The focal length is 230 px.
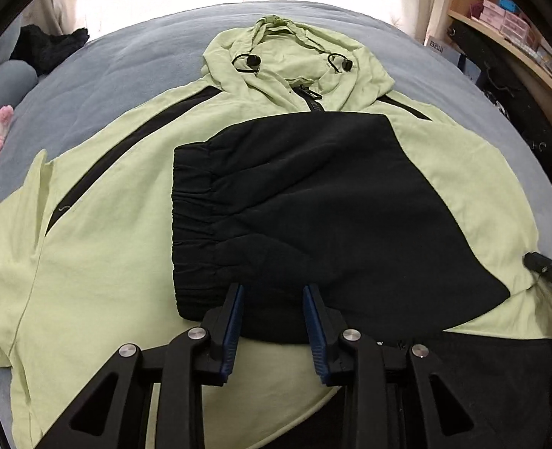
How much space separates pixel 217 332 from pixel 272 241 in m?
0.062

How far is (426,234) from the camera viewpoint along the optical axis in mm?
140

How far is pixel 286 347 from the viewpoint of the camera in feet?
0.337

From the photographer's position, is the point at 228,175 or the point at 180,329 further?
the point at 228,175

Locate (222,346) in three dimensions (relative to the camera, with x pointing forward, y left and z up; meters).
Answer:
(0.069, 0.018, -0.041)

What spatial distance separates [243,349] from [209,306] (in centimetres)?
2.7

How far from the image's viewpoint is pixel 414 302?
0.115 metres

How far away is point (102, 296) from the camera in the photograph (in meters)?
0.103

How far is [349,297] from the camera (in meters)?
0.118

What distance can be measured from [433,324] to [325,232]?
9.1cm

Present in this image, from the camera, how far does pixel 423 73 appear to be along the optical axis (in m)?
0.340

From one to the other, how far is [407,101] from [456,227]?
0.646ft

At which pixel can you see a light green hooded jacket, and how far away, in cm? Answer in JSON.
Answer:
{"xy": [93, 241], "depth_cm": 12.2}

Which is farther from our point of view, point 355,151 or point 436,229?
point 355,151

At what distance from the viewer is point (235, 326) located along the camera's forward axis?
8.6 cm

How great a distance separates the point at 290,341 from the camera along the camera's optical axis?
0.104 metres

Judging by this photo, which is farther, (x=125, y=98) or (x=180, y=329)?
(x=125, y=98)

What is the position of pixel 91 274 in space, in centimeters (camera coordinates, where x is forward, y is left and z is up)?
(10.9, 11.5, -3.0)
